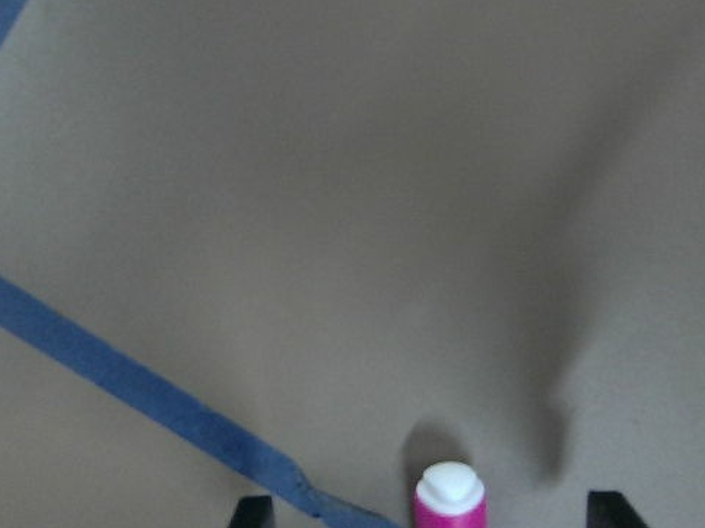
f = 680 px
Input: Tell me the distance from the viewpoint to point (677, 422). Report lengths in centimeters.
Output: Around 15.4 cm
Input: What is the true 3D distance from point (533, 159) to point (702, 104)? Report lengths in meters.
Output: Around 0.036 m
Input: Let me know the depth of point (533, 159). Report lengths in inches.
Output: Around 5.5 in
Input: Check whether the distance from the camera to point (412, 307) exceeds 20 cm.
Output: No
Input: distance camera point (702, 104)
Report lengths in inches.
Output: Around 5.4 in
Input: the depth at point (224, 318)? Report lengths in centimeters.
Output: Around 14.9 cm
